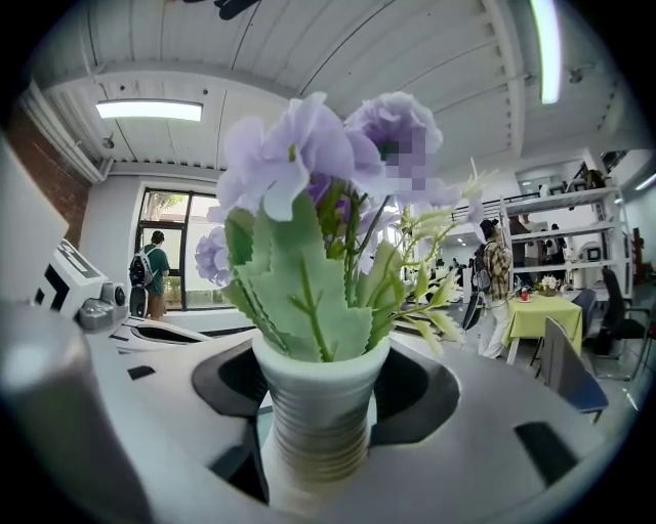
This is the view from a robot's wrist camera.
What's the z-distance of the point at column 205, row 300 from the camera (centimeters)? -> 230.1 centimeters
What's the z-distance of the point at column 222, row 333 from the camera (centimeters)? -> 214.0 centimeters
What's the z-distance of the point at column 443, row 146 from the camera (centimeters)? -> 166.0 centimeters
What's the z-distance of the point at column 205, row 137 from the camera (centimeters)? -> 142.9 centimeters
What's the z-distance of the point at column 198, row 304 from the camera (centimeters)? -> 221.9 centimeters
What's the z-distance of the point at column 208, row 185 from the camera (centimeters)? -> 218.7 centimeters
